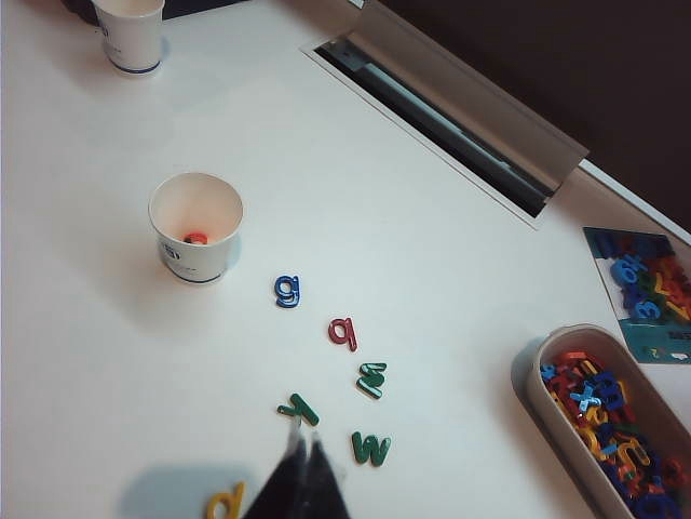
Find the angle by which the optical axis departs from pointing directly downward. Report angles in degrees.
35
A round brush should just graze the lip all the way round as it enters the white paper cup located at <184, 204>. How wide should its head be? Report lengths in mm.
67
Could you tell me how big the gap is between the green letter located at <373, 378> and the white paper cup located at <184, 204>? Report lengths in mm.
141
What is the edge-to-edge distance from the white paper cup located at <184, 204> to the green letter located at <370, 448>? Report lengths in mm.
171
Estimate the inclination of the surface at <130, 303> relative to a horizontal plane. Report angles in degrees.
0
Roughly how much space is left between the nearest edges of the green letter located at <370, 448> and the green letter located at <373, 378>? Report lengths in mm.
33
